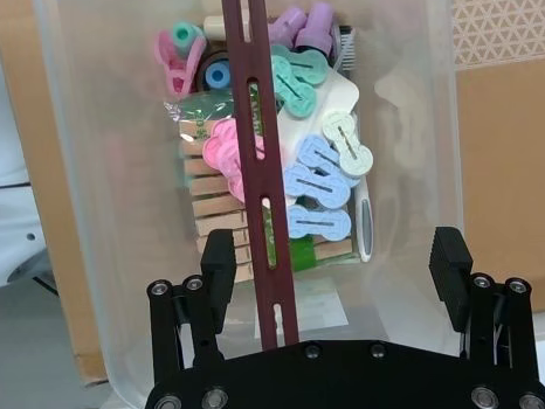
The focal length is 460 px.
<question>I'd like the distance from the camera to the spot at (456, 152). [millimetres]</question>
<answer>It's 220 mm away.</answer>
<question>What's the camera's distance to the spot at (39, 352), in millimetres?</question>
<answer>Around 980 mm.</answer>
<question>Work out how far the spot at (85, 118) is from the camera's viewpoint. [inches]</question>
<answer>It's about 9.1 in away.</answer>
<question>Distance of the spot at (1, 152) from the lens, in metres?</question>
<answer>I'd say 0.521 m.</answer>
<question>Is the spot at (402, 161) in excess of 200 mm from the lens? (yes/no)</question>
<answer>Yes.</answer>
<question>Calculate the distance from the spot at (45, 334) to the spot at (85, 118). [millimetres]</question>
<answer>They're about 886 mm apart.</answer>
